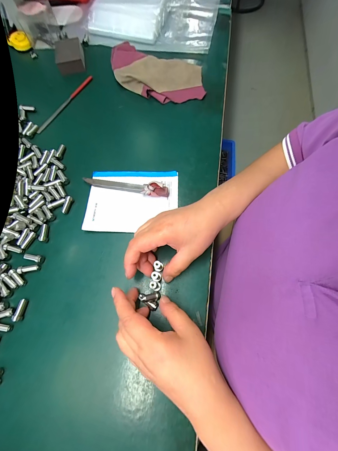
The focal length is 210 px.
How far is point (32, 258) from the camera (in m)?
0.290
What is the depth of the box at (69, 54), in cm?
43.1
